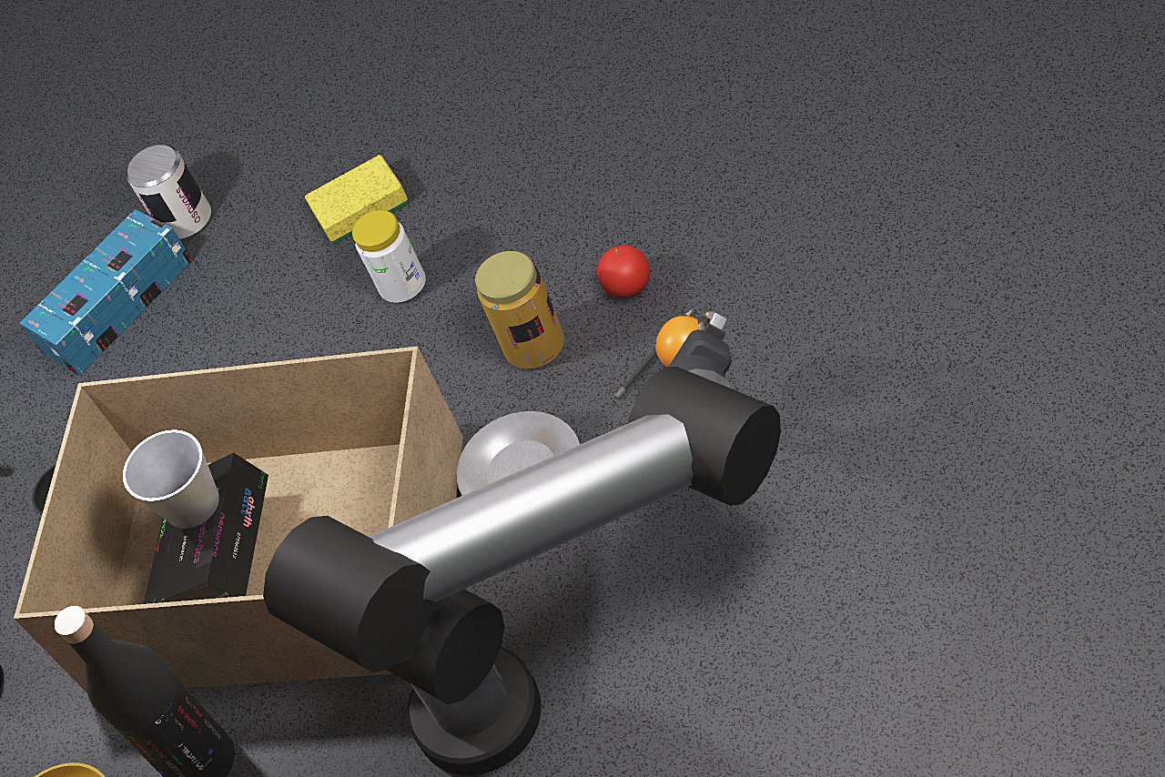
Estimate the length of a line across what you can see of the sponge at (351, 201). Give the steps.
Actual span ≈ 11.3 cm
Endpoints: (318, 220), (396, 177)
Apparent span = √((396 − 318)² + (220 − 177)²) = 89 px
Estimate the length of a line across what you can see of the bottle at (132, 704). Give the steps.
Actual span ≈ 7.3 cm
Endpoints: (112, 724), (169, 669)
Apparent span = √((169 − 112)² + (724 − 669)²) = 79 px
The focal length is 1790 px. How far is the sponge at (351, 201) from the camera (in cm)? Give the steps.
Depth = focal length × actual span ÷ apparent span = 1790 × 11.3 ÷ 89 = 227.3 cm
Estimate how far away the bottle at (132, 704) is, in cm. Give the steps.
Depth = focal length × actual span ÷ apparent span = 1790 × 7.3 ÷ 79 = 165.4 cm
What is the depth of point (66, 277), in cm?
227.6
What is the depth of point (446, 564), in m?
1.567
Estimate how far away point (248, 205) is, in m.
2.374
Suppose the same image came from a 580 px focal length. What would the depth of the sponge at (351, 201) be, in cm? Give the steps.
Depth = focal length × actual span ÷ apparent span = 580 × 11.3 ÷ 89 = 73.6 cm
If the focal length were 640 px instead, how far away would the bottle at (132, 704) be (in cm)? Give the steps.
Depth = focal length × actual span ÷ apparent span = 640 × 7.3 ÷ 79 = 59.1 cm
